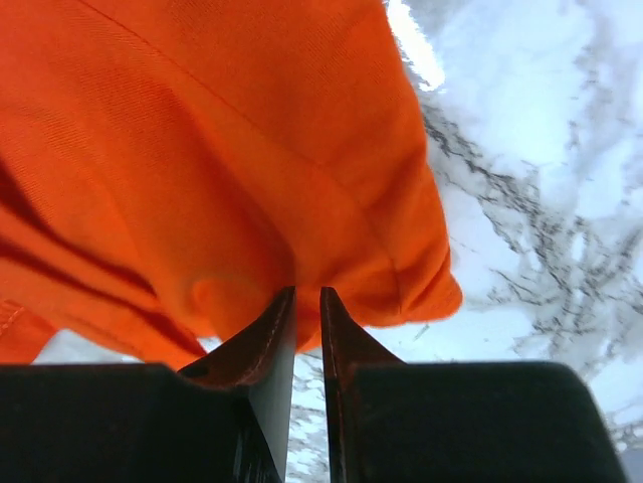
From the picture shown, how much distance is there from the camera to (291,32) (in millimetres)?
100

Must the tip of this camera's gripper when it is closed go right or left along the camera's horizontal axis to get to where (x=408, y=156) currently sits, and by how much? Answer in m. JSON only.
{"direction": "right", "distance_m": 0.033}

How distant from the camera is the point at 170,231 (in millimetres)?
132

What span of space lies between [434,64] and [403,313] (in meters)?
0.097

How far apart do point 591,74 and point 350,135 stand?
0.243 ft

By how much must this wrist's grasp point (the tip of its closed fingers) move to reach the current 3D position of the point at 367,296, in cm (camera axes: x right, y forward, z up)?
(2.4, 1.2, -0.2)

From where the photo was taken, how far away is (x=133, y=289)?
0.151 meters

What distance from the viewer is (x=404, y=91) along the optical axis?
0.113 meters

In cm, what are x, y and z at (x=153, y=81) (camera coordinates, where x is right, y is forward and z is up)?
(-4.6, 10.6, 4.4)

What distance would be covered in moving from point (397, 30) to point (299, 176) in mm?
50

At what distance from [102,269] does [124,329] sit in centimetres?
3.0

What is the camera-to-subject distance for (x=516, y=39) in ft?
0.355

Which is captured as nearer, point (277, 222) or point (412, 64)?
point (412, 64)

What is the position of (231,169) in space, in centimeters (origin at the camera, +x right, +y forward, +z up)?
(-2.9, 12.4, 2.3)

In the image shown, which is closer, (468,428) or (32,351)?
(468,428)

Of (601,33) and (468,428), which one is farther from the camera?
(601,33)

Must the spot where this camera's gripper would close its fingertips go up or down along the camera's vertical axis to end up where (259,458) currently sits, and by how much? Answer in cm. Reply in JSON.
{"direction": "down", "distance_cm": 1.9}

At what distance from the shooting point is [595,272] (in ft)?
0.580

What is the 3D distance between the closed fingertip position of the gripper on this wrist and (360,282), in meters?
0.021

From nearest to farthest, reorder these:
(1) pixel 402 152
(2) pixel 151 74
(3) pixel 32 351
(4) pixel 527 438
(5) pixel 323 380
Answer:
(4) pixel 527 438 → (2) pixel 151 74 → (1) pixel 402 152 → (3) pixel 32 351 → (5) pixel 323 380

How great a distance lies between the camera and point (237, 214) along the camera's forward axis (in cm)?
13.4

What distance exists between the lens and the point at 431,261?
0.152 metres

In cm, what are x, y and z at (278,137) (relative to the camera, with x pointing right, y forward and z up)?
(-1.4, 11.8, 3.2)

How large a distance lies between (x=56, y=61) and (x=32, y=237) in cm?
6.3

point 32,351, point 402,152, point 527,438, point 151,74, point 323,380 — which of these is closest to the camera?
point 527,438

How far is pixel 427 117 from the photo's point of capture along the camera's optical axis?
0.121m

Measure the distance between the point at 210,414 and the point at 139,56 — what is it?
9.4 cm
